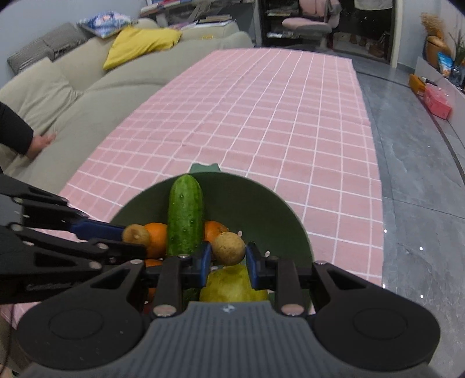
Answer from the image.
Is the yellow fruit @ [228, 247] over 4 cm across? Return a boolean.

false

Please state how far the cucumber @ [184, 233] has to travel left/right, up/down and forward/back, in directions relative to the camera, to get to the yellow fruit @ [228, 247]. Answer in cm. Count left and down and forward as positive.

-3.8, 0.2, -4.2

